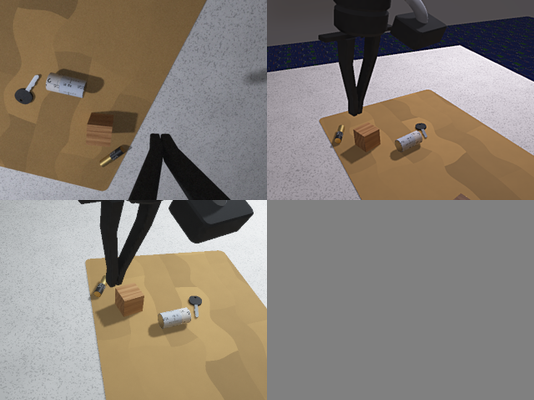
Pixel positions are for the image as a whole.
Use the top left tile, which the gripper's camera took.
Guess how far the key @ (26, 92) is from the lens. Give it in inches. 9.8 inches
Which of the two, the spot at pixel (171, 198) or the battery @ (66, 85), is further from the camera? The spot at pixel (171, 198)
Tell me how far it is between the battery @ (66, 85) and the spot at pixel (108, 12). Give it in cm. 11.2 centimetres
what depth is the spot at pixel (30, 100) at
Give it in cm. 25.3 centimetres
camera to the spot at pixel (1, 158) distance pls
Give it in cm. 29.7 centimetres
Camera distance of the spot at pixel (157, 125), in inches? 11.4 inches
